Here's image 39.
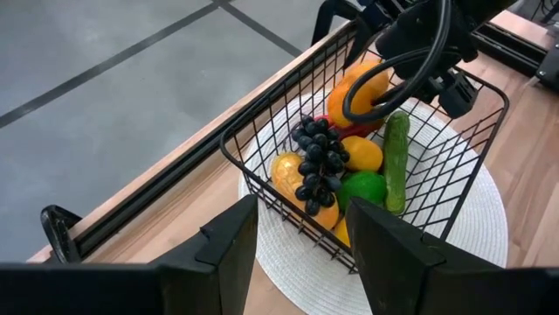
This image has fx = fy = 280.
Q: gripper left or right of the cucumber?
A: left
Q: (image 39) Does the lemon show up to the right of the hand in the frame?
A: yes
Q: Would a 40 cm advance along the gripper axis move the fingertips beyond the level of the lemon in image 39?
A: yes
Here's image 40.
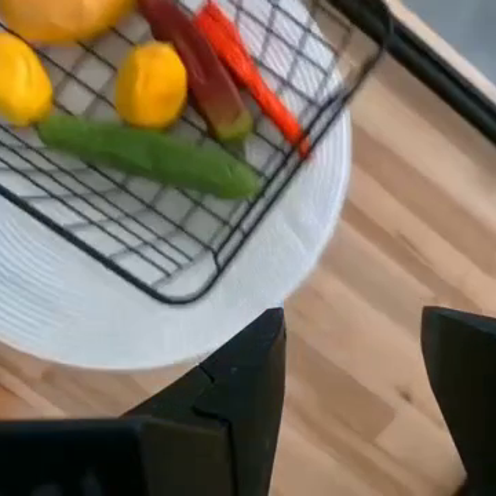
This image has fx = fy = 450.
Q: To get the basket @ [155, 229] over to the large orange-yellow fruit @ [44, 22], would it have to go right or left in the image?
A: left
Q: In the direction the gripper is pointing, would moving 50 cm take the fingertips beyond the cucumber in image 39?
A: yes
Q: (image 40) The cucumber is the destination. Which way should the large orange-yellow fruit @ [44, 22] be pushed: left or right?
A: right
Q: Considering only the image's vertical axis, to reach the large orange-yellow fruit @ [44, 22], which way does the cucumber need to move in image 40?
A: up
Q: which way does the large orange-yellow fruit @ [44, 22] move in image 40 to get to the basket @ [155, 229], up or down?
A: down
